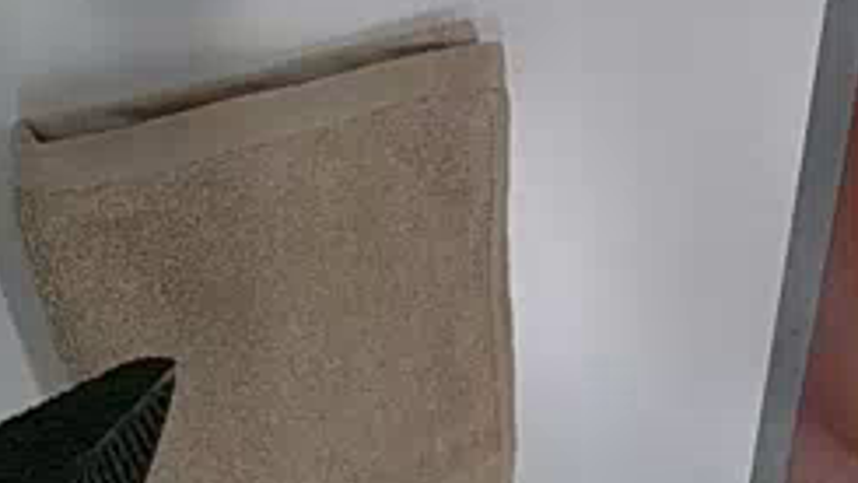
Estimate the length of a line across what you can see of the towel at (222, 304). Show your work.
Physical span ≈ 18.8 cm
Opposite edges: (49, 309), (505, 298)
Span in pixels = √((505 − 49)² + (309 − 298)²) = 456 px
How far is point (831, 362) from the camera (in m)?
2.535
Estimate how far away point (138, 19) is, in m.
0.244
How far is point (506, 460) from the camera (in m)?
0.399
